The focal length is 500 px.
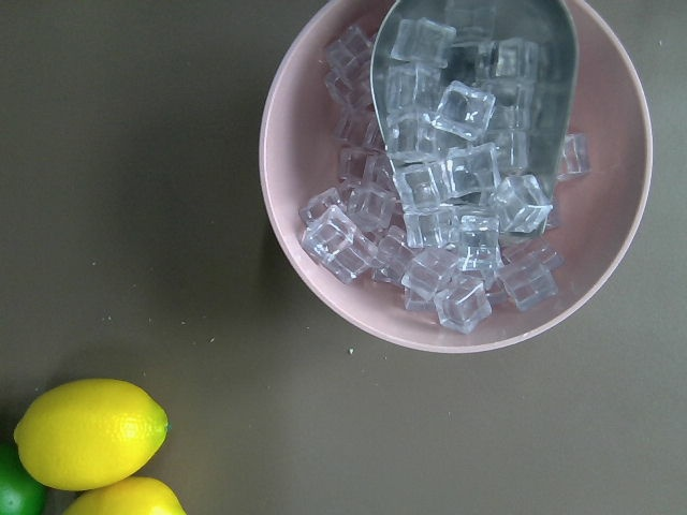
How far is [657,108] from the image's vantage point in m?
0.35

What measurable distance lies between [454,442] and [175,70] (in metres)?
0.33

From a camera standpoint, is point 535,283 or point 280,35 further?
point 280,35

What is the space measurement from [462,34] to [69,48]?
0.26 metres

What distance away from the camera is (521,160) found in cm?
26.3

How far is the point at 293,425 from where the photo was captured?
0.36 metres

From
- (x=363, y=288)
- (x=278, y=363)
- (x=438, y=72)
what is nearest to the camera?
(x=438, y=72)

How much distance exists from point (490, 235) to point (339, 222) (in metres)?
0.08

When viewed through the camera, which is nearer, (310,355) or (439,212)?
(439,212)

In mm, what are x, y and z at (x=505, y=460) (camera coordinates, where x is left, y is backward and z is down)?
(-118, -366, 151)

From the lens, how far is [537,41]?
0.25 meters

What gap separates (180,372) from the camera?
35.6cm

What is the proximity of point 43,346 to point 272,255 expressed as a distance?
0.574ft

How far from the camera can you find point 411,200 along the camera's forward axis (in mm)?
268

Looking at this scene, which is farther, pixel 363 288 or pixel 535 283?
pixel 363 288

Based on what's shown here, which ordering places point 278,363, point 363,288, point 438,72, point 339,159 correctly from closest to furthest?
point 438,72 < point 363,288 < point 339,159 < point 278,363

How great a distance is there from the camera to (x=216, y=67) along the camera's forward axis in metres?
0.34

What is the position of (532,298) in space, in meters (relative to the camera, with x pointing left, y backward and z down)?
(-0.106, -0.279, 0.024)

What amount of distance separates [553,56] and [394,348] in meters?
0.21

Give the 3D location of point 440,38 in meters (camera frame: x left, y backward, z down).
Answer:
(-0.049, -0.255, -0.112)

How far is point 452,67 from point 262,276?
18.6cm

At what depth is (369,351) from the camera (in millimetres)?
358

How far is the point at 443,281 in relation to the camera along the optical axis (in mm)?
275
